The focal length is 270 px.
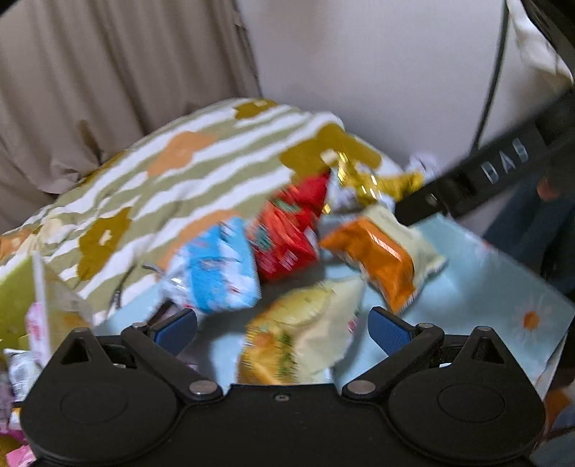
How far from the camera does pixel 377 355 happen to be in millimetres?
217

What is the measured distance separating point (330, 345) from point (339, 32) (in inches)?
38.07

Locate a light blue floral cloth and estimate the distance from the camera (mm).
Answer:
(485, 287), 212 mm

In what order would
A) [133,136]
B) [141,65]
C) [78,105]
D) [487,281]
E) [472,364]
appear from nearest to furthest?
[472,364], [487,281], [78,105], [141,65], [133,136]

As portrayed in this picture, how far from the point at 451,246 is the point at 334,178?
0.17 m

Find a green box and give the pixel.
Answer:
(14, 295)

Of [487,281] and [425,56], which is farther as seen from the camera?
[425,56]

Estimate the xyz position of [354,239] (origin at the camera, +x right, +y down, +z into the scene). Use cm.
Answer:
(6.6, -0.9, 24.6)

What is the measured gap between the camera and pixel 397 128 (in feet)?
2.60

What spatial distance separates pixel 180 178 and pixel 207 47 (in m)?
0.82

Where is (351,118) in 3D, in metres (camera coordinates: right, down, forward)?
(0.264, -0.510, 0.932)

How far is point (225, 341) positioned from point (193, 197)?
0.54 m

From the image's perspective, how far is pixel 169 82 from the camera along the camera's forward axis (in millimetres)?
1013

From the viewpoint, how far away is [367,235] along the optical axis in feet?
0.78

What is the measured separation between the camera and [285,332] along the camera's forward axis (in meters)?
0.17

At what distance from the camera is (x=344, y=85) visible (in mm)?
840

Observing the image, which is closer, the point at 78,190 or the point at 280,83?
the point at 78,190

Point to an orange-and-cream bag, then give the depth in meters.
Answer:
(385, 259), 0.225 meters

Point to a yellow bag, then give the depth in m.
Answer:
(298, 334), 0.171 m

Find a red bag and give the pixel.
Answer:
(288, 230)

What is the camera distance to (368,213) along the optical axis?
250 millimetres

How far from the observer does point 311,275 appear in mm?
279

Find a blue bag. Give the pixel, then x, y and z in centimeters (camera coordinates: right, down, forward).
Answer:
[216,269], at (-5.3, 1.6, 20.7)
